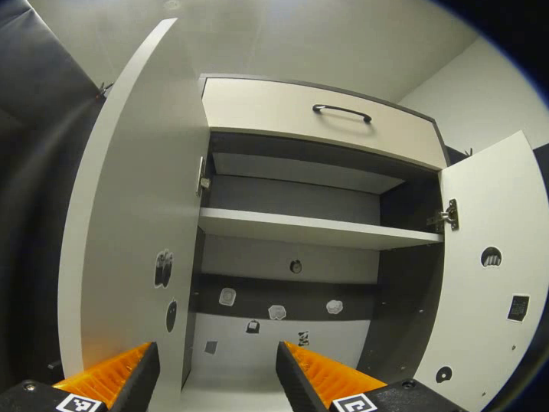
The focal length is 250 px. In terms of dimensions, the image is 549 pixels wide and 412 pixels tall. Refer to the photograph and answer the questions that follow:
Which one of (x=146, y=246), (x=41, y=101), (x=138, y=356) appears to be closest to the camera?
(x=138, y=356)

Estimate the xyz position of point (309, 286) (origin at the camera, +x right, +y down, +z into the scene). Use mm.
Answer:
(96, 225, 588)

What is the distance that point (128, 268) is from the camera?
0.371ft

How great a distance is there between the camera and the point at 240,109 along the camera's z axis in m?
0.38

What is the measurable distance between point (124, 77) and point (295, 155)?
35.2 centimetres

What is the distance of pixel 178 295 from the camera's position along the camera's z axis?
0.761 feet

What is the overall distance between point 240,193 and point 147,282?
47.3 centimetres

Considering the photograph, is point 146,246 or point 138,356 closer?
point 138,356

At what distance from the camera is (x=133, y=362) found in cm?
8.6

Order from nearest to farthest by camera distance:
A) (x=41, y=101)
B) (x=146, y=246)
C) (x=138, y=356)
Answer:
(x=138, y=356), (x=146, y=246), (x=41, y=101)

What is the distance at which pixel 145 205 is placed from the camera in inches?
5.40

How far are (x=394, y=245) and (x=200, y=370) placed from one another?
0.61 meters

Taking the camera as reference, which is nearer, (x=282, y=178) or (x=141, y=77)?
(x=141, y=77)

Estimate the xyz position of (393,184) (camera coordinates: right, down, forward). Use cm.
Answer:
(30.4, -6.8, 56.6)

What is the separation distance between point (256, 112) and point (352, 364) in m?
0.75

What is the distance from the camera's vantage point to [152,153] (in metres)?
0.14

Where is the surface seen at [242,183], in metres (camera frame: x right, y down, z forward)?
(-0.079, -0.065, 0.611)

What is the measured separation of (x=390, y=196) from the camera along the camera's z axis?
0.61m

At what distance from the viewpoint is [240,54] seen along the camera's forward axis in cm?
156.2

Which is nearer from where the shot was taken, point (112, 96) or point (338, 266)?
point (112, 96)

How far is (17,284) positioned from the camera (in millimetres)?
261

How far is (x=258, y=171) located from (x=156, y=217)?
0.42 metres

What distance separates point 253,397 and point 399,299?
1.434 feet
